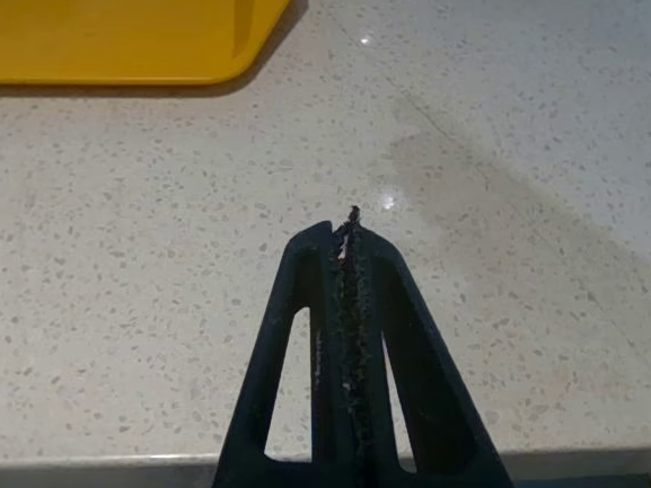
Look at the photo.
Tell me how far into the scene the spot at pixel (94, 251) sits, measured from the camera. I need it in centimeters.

30.8 centimeters.

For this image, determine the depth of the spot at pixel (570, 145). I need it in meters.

0.373 meters.

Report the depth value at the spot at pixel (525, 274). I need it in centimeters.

32.6 centimeters.

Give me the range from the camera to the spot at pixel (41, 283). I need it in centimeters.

29.7 centimeters.

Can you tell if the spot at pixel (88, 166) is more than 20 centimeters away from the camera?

Yes.

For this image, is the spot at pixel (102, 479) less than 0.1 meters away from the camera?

No.

